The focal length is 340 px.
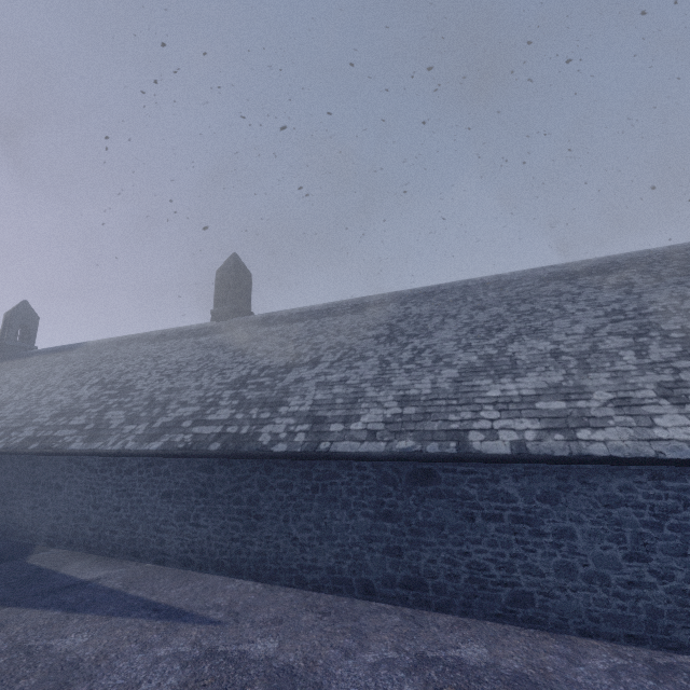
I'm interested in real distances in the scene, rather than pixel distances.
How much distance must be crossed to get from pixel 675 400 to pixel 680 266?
649 cm

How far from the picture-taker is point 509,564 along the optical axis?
624cm

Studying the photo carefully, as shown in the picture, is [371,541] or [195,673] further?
[371,541]

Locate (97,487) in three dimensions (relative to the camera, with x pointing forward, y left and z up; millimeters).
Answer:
(10484, 7519, -4341)

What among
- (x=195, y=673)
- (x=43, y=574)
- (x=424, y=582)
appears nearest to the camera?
(x=195, y=673)

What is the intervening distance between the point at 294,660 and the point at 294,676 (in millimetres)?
352

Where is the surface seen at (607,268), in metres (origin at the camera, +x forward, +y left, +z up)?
(11.63, -8.85, 2.56)

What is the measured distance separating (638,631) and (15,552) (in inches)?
604

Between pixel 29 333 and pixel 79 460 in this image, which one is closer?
pixel 79 460

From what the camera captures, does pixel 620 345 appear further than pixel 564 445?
Yes

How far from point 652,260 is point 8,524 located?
2322cm

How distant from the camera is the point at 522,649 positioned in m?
5.40

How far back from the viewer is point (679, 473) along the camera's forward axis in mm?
5633

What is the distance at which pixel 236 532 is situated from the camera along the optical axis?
8.42 metres

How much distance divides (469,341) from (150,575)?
33.8 ft

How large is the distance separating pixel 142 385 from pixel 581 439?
14806 millimetres

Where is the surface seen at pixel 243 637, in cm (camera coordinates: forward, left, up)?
(587, 173, -498)

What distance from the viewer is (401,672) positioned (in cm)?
497

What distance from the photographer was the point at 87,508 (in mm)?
10461

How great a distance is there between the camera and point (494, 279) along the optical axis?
13469 millimetres

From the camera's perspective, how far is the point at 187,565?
8.76 metres

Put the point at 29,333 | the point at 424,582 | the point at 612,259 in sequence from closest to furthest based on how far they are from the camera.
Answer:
the point at 424,582 < the point at 612,259 < the point at 29,333

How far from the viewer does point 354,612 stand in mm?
6566
